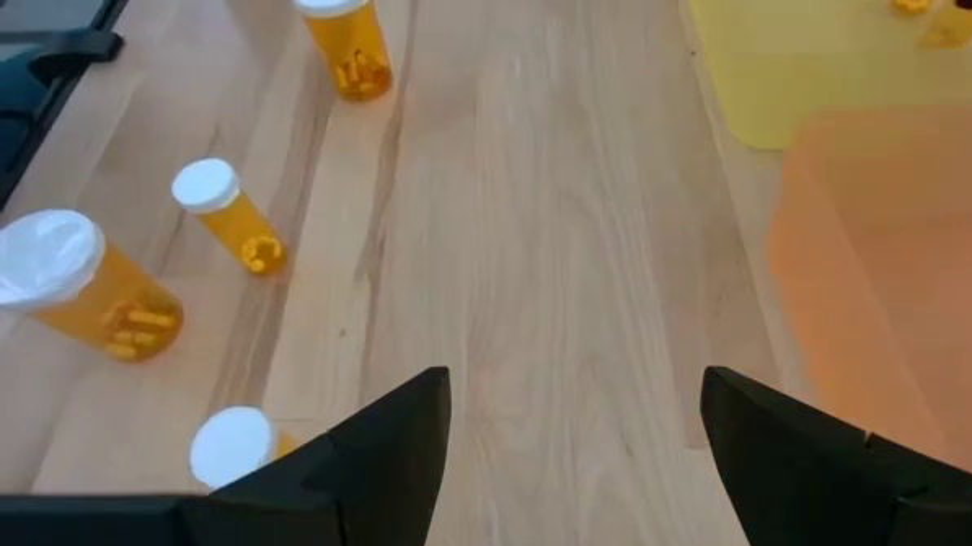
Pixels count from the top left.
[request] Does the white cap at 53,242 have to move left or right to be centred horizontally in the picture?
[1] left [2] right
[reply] [2]
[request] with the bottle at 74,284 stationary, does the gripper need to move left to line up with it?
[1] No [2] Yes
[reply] [2]
